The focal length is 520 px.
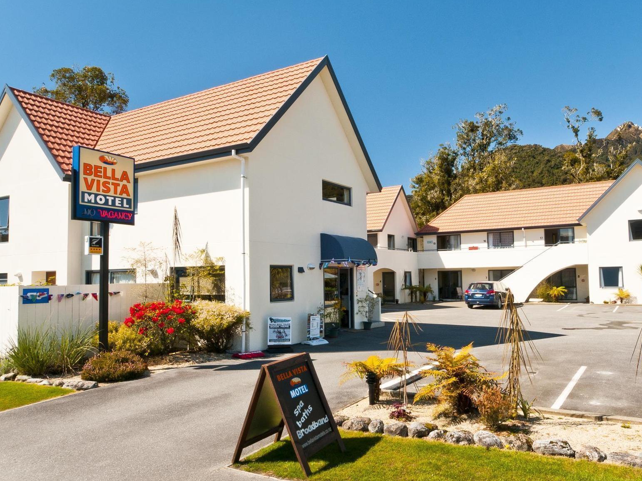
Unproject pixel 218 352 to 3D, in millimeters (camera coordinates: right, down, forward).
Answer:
(-2920, 3198, 15062)

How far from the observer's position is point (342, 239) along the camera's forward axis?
18.6 metres

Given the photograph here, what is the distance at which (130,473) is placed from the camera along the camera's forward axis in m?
6.47

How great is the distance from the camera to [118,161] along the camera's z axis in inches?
539

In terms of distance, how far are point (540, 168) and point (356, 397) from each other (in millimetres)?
71791

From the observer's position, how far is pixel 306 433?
6382mm

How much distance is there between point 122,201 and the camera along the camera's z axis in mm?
13739

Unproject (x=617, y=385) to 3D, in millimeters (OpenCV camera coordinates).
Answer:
(5828, 2848, 9991)

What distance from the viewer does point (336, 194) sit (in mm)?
19816

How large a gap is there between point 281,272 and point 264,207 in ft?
7.20

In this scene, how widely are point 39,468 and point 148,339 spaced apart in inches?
278

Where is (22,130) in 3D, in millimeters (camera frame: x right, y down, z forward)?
(-11311, -4205, 20039)

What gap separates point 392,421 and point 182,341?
30.4 ft

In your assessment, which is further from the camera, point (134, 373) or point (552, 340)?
point (552, 340)

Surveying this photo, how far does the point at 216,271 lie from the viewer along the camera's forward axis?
51.1 ft

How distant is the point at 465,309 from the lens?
31.0 meters

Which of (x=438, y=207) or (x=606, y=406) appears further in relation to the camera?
(x=438, y=207)

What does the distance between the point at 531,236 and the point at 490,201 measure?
211 inches

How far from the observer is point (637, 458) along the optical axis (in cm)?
589

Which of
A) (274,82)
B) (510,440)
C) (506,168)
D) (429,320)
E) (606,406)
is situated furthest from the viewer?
(506,168)

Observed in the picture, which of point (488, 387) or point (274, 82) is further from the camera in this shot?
point (274, 82)

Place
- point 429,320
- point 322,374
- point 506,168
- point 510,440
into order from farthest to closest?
point 506,168
point 429,320
point 322,374
point 510,440

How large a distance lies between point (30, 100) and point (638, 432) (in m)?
22.2
